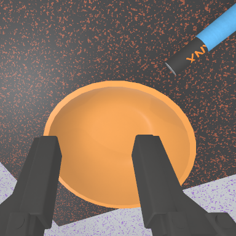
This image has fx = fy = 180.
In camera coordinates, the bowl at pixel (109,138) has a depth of 12.7 centimeters.
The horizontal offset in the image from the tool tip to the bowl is 1.0 centimeters to the right.
